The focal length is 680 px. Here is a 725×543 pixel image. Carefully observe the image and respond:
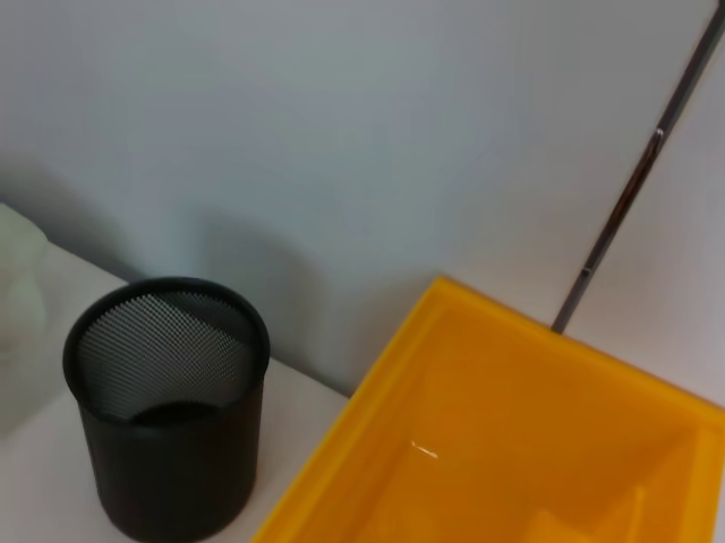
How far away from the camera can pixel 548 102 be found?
260 millimetres

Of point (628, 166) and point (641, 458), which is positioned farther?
point (641, 458)

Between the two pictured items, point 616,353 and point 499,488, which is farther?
point 499,488

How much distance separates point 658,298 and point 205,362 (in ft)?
0.70

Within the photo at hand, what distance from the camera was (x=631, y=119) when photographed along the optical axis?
24.9cm

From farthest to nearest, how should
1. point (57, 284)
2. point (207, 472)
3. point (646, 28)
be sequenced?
point (57, 284), point (207, 472), point (646, 28)

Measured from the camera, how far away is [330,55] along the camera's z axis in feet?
0.97

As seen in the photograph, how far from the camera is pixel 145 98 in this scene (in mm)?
364

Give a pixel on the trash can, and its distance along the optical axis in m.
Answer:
[476, 451], 0.374 m

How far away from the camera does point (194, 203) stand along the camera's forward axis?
0.39 m

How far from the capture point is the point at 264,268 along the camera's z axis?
39.7cm

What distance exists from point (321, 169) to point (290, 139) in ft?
0.07

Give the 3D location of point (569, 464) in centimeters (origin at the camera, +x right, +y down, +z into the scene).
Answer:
(10.0, 9.6, 34.8)

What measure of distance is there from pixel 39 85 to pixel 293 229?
177mm

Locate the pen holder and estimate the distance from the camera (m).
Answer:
[169, 406], 0.374 m

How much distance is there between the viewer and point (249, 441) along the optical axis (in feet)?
1.04

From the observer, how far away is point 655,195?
0.866 feet

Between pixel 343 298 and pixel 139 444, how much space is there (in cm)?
14.2

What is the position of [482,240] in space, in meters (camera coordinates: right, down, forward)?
(0.051, -0.015, 0.310)
